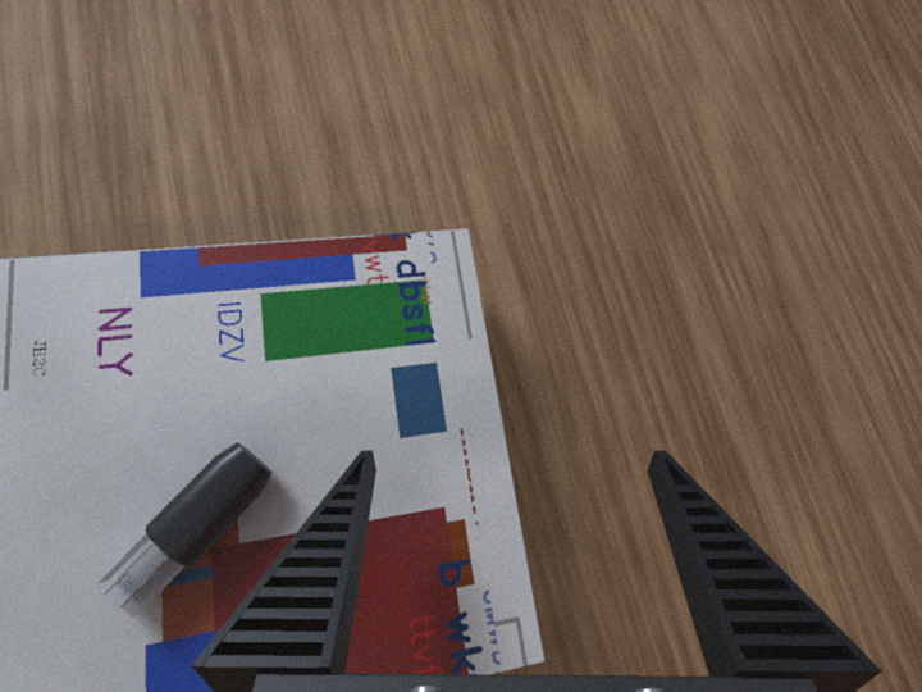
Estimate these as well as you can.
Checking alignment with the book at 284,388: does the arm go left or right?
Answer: It's left for the book at 284,388.
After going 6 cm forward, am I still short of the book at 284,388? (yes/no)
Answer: no
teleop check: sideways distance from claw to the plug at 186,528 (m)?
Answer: Something like 0.080 m to the left.
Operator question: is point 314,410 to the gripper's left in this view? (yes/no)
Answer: yes
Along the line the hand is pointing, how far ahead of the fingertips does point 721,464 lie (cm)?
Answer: 5.2 cm in the pointing direction.
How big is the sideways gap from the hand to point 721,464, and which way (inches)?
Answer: From here, 3.6 in to the right.
